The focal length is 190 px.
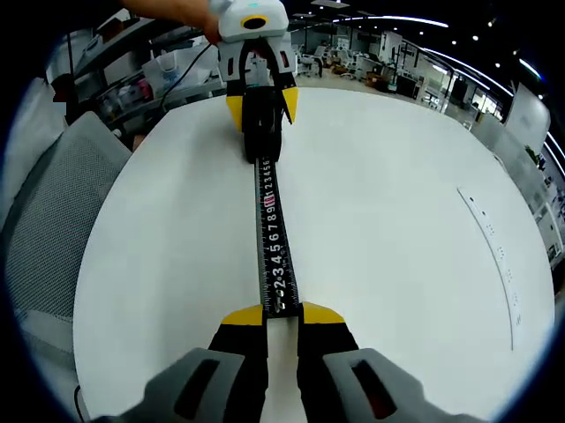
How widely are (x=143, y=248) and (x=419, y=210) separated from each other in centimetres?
31.3

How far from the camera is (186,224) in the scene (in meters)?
0.171

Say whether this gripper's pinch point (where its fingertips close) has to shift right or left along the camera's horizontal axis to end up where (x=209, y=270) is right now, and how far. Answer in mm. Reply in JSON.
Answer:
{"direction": "left", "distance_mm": 68}

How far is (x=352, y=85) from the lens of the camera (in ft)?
10.569

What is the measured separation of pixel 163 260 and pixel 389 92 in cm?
516.4

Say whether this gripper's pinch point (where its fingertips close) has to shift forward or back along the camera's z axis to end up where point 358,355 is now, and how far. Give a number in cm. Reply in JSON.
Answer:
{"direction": "back", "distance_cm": 7.3}

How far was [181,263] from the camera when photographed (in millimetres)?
147

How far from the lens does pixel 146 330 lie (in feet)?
0.347

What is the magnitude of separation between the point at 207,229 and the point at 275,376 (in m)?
0.141

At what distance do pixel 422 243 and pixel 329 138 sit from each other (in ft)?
0.647

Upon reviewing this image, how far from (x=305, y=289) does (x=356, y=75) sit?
5607 millimetres

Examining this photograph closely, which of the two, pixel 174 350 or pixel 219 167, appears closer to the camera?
pixel 174 350

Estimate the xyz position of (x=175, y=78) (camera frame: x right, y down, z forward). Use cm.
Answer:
(-58.5, -73.6, 65.4)

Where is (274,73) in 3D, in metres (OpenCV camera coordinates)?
(-0.014, -0.176, 0.179)

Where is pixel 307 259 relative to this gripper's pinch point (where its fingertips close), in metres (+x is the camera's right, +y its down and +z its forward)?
(0.014, -0.027, 0.025)

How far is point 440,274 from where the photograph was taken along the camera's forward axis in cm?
13.4

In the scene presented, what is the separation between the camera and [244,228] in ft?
0.552

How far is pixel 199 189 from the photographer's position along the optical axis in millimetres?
200

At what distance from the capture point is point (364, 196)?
0.192m

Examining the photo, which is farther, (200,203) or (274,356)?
(200,203)

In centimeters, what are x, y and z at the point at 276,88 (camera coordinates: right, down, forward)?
(-1.1, -15.8, 18.9)

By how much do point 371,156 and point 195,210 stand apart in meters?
0.239

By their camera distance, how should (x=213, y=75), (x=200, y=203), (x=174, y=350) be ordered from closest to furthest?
(x=174, y=350)
(x=200, y=203)
(x=213, y=75)

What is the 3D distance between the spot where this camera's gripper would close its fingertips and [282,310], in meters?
0.013

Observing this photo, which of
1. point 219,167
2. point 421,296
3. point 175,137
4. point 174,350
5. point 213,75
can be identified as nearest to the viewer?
point 174,350

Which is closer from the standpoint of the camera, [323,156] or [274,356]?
[274,356]

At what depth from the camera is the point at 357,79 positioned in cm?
374.9
